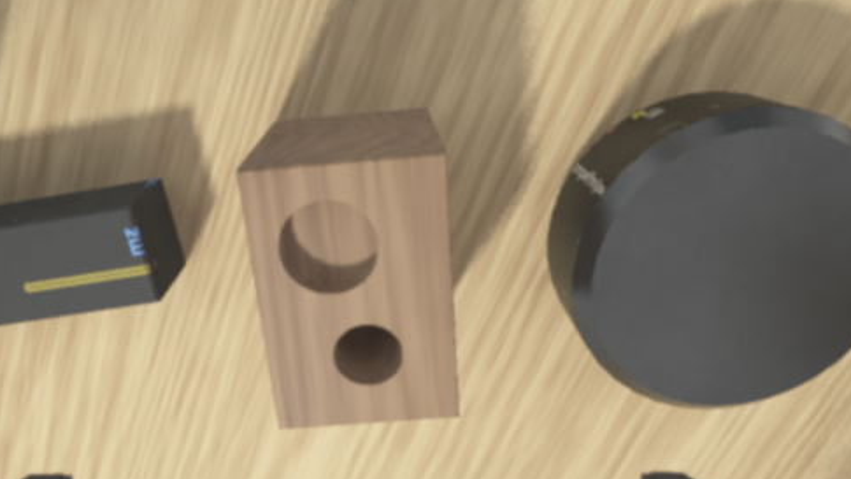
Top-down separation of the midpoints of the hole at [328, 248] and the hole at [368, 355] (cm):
2.8
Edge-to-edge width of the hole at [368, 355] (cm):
1.6
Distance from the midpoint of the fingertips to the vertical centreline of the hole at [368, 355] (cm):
0.6
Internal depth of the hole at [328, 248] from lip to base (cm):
0.6
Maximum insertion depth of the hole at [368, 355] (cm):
2.3
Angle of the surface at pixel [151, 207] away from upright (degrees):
0
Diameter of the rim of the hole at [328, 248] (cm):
2.2
